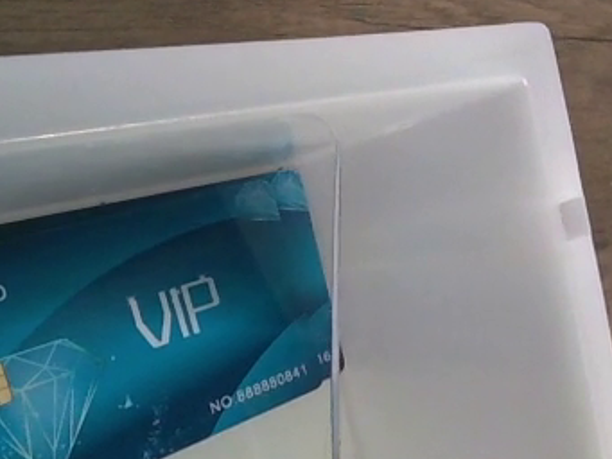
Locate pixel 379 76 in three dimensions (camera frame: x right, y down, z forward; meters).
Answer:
(0.012, -0.025, 0.115)

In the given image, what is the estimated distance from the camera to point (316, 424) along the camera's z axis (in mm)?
179

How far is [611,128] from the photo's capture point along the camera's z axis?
0.258 meters

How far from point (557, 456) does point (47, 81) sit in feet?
0.371

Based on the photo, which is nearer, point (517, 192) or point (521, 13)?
point (517, 192)

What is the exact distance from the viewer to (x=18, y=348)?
0.139 m

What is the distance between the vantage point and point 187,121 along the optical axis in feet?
0.334

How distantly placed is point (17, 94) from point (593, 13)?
23.3 cm

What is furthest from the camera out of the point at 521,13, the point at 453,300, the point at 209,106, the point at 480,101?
the point at 521,13

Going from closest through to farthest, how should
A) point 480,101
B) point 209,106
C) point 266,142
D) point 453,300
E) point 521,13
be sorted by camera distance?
1. point 209,106
2. point 480,101
3. point 453,300
4. point 266,142
5. point 521,13

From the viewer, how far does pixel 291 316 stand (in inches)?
6.83

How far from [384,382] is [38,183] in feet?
0.306

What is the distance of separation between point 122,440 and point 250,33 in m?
0.105

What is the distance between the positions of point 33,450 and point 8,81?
0.085 m

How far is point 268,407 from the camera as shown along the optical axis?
0.168m

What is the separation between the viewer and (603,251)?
0.249 metres

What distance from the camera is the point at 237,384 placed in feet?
0.539

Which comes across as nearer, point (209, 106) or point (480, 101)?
point (209, 106)

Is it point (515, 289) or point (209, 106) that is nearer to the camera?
point (209, 106)

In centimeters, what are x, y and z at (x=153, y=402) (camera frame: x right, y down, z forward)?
(-3.3, 3.8, 15.3)

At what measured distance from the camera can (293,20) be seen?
19.1cm

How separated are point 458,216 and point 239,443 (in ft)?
0.249

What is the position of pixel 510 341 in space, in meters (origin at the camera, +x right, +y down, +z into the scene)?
(0.041, 0.022, 0.138)
